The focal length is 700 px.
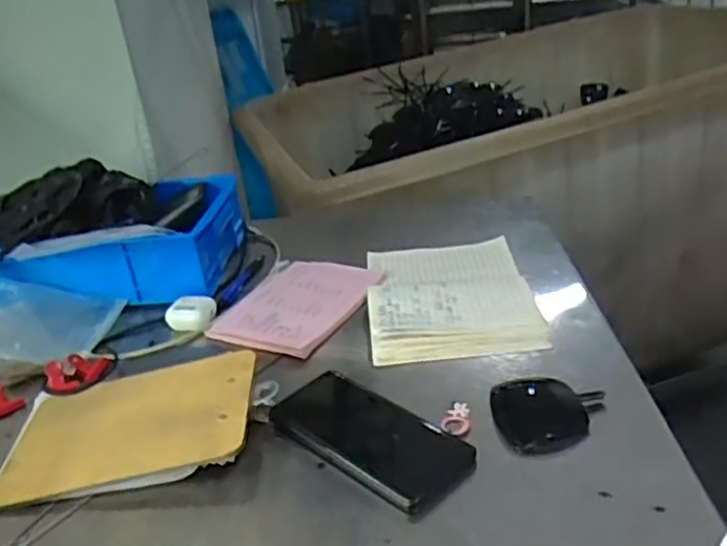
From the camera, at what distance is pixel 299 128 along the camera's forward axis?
1.663 meters

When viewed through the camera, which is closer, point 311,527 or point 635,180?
point 311,527

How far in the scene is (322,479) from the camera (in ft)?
1.783

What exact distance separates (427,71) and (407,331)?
115.9cm

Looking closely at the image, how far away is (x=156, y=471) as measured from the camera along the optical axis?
54.1cm

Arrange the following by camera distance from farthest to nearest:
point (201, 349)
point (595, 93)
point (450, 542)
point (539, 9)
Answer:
1. point (539, 9)
2. point (595, 93)
3. point (201, 349)
4. point (450, 542)

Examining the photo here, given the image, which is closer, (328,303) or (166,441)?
(166,441)

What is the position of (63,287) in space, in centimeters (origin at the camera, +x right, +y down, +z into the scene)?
(-34.2, 1.6, 79.9)

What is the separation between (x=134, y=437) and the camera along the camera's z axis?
1.914 ft

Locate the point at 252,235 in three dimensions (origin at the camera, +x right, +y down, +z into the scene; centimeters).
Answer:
(-15.0, -5.1, 95.1)

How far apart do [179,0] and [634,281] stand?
112.5 cm

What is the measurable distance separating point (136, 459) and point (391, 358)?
24.2 cm

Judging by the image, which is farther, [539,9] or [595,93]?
[539,9]

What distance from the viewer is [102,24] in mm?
979

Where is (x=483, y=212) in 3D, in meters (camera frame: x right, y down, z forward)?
(0.166, -0.083, 0.969)

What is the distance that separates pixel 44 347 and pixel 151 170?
452 millimetres

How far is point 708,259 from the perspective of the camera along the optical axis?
1.679 meters

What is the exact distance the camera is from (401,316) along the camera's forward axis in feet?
2.325

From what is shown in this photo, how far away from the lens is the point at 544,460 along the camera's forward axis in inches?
21.03

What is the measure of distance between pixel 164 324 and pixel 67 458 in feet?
0.735

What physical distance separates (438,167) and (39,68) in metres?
0.624

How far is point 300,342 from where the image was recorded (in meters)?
0.694

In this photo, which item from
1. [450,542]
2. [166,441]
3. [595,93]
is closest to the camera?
[450,542]
